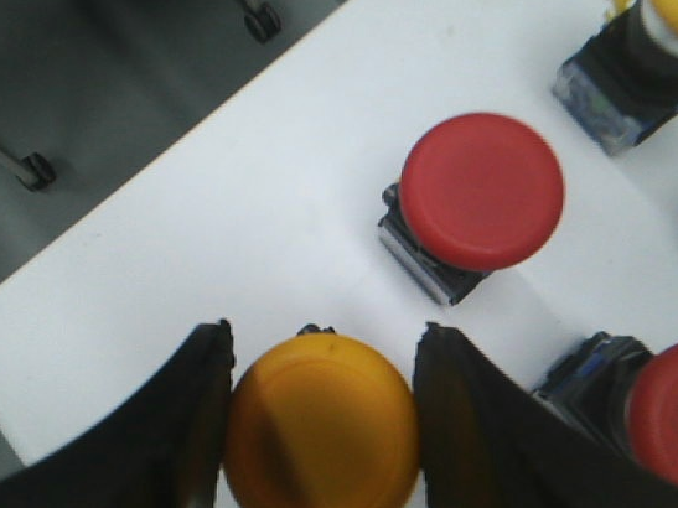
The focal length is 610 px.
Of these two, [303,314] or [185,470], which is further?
[303,314]

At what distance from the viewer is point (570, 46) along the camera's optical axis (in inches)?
9.97

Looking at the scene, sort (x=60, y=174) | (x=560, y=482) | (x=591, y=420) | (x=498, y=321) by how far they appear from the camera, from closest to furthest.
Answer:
(x=560, y=482), (x=591, y=420), (x=498, y=321), (x=60, y=174)

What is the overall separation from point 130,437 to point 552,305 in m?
0.187

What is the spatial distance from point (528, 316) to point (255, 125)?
0.131 m

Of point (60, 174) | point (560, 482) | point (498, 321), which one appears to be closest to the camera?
point (560, 482)

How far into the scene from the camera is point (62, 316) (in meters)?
0.236

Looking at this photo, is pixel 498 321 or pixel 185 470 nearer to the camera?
pixel 185 470

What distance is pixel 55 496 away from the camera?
0.065m

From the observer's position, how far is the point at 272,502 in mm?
106

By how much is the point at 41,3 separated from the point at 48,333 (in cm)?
90.8

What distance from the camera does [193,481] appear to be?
0.299 feet

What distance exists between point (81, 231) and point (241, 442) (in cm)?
16.2

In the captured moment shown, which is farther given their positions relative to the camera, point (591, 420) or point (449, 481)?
point (591, 420)

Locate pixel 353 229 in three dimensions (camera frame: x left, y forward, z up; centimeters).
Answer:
(-0.6, 24.0, 1.0)

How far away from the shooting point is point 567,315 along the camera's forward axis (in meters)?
0.231

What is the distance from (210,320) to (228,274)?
0.019 m

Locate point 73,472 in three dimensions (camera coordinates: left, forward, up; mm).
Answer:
(30, 69, -25)

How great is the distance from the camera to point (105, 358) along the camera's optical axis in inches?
9.18

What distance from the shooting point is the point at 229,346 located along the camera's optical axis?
115 mm

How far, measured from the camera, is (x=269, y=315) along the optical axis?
0.235 metres

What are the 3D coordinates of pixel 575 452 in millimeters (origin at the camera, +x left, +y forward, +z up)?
(-29, 78, -25)
